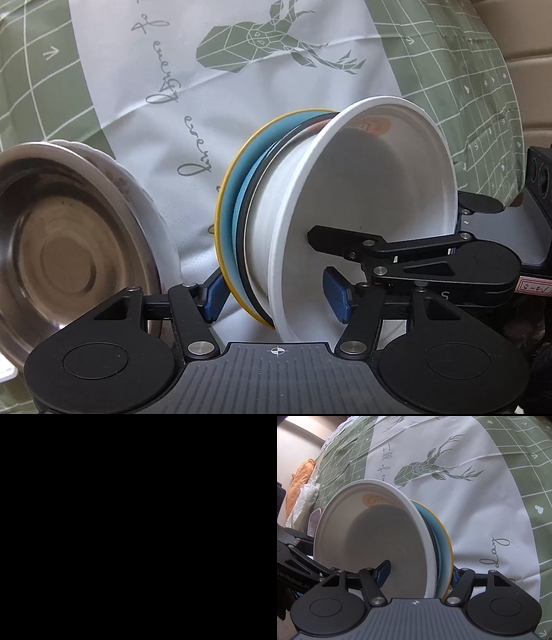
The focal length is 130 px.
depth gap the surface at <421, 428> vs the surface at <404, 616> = 7.8 inches.
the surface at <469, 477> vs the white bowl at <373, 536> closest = The white bowl at <373, 536>.
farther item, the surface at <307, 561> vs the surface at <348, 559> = The surface at <348, 559>.
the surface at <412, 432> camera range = 9.9 inches.
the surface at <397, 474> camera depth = 9.5 inches.
